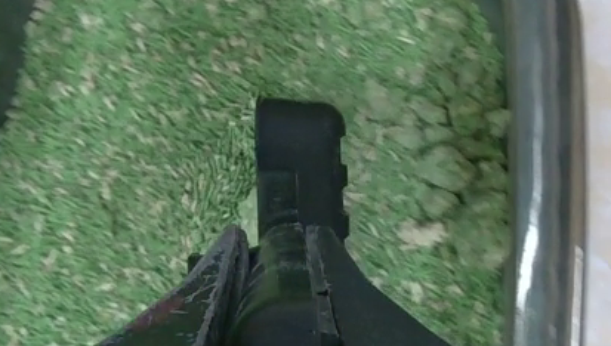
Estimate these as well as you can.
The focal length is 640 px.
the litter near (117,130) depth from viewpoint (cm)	28.8
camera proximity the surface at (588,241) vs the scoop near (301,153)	scoop near (301,153)
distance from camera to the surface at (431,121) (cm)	27.5
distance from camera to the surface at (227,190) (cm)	28.5
